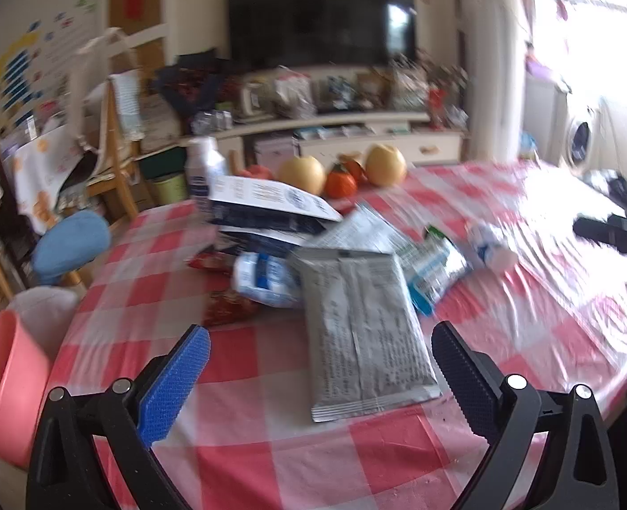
<question>Along the optical axis, what's the offset from the grey foil pouch seen at (361, 329) to the milk carton seen at (273, 203) (cm)?</question>
<answer>Around 6.2 centimeters</answer>
<question>is the small white bottle seen at (490, 244) nearer to camera compared to the point at (127, 118)
Yes or no?</question>
<answer>Yes</answer>
<question>Is it more than 30 centimeters from the camera to the red-checked table seen at (276, 453)? Yes or no?</question>
<answer>No</answer>
<question>What's the distance from my viewpoint to the point at (184, 428) (cm)?</question>
<answer>Around 16.7 centimeters</answer>
